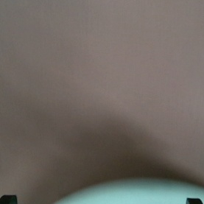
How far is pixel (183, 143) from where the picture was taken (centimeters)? Around 17.6 cm
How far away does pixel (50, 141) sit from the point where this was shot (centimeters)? Around 18.7 cm
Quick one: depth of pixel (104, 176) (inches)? Around 7.3 in
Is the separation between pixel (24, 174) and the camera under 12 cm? No
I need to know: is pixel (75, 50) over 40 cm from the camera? No
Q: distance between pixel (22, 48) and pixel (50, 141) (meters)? Around 0.060 m
